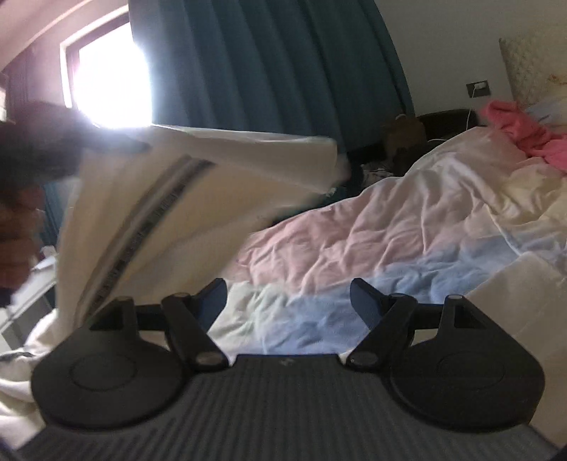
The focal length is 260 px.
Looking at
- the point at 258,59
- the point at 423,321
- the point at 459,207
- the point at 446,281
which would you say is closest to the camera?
the point at 423,321

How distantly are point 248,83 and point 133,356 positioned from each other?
1.479 metres

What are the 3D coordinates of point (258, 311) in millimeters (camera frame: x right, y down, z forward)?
(-42, 122, 348)

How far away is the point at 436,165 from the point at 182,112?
126.8 centimetres

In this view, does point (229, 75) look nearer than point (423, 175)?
No

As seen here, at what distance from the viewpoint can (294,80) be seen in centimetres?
129.7

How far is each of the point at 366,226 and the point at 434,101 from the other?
1.392 metres

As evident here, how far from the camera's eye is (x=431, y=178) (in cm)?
54.5

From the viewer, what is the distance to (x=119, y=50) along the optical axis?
124.1cm

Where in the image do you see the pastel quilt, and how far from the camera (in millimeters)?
[354,248], 421 millimeters

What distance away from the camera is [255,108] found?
1.327 metres

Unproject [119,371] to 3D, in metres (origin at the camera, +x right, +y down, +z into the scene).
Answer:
(-0.039, 0.034, 0.044)

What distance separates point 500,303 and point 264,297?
30.7cm

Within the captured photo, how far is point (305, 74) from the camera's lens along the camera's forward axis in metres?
1.314

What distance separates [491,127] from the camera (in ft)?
1.883

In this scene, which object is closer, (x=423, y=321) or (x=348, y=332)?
(x=423, y=321)

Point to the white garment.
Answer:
(184, 199)

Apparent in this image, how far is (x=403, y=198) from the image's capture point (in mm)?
517

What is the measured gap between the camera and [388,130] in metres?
1.320
